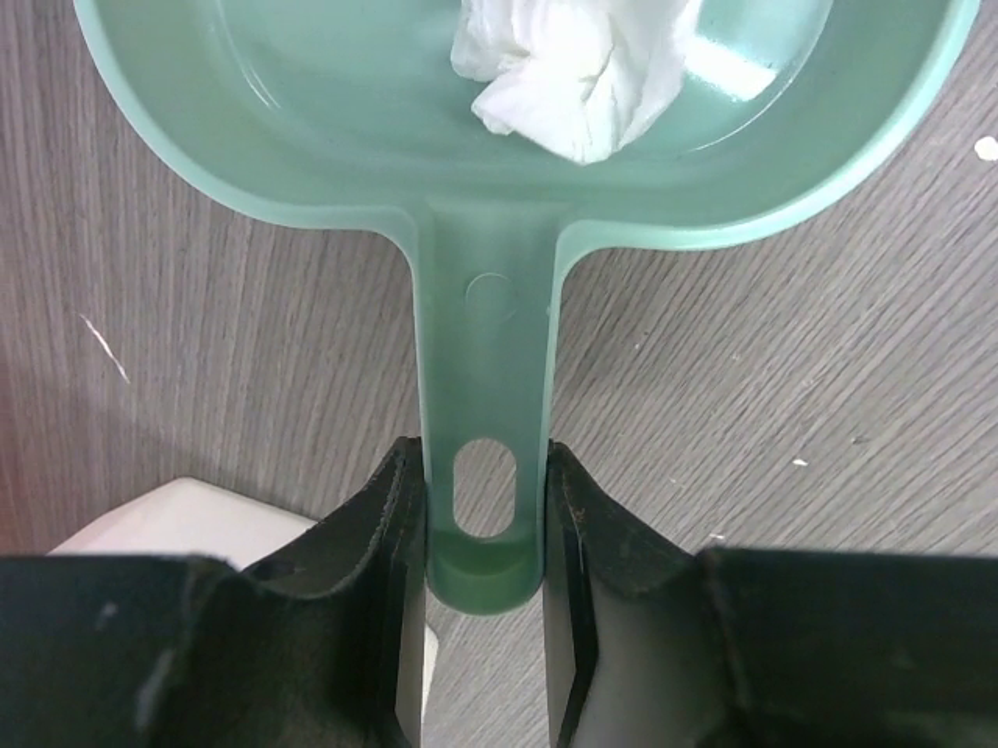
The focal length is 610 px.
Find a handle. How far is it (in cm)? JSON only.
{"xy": [484, 268], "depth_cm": 10.6}
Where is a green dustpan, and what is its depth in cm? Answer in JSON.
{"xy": [306, 112], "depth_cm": 12.8}
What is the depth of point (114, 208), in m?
0.168
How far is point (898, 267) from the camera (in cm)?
12.7
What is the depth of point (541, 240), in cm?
10.4
